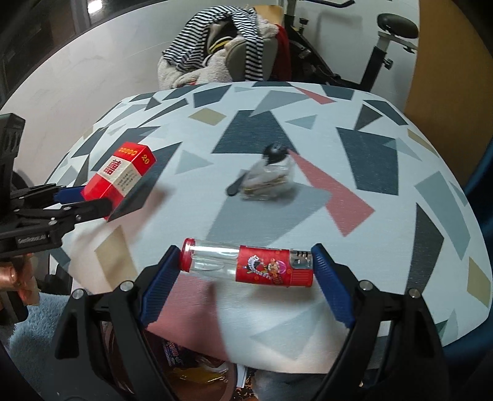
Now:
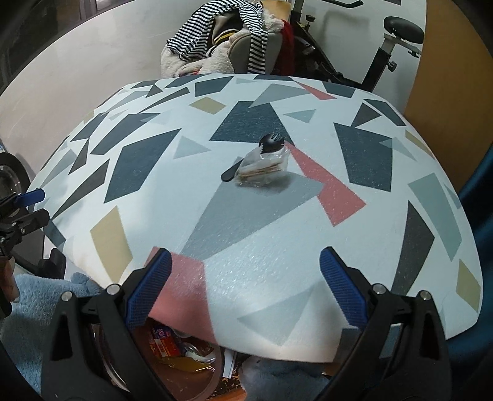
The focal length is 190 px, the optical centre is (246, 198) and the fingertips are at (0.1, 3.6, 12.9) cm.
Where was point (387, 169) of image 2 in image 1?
[393, 172]
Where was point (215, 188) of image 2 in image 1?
[220, 204]
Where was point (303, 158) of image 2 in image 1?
[308, 166]
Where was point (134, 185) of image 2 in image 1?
[136, 202]
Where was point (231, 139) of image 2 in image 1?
[233, 151]
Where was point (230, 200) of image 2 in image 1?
[237, 215]
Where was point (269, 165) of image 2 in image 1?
[275, 178]
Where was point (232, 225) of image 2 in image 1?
[240, 242]
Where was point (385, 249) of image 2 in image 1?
[396, 256]
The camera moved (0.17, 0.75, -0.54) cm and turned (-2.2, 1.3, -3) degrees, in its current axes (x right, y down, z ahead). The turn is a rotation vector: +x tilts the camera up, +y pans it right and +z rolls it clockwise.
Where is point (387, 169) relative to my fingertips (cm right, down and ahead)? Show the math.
In image 1: (393, 172)
Lens distortion: too large to triangulate
Estimated depth ≈ 20.9 cm
Right of the camera ≈ 19.6 cm
Down from the camera ≈ -3.9 cm
Offset = (right, down, depth) − fingertips = (19.6, -3.9, 20.9) − (0.1, 3.6, 12.9) = (19.5, -7.5, 8.0) cm
Between the fingers? no
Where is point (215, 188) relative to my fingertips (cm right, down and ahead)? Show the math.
In image 1: (220, 204)
Lens distortion: small
Without the rotation = (220, 204) rotated by (2.2, -1.3, 3) degrees = (216, 195)
Disparity in y = 195 − 188 = 7 px, too small to triangulate
Estimated depth ≈ 20.3 cm
Right of the camera = (x − centre x) × depth ÷ focal length = (215 − 246) × 20.3 ÷ 190 = -3.3 cm
Down from the camera = (y − centre y) × depth ÷ focal length = (188 − 198) × 20.3 ÷ 190 = -1.1 cm
Offset = (right, down, depth) − fingertips = (-3.3, -1.1, 20.3) − (0.1, 3.6, 12.9) = (-3.4, -4.7, 7.4) cm
Between the fingers? no
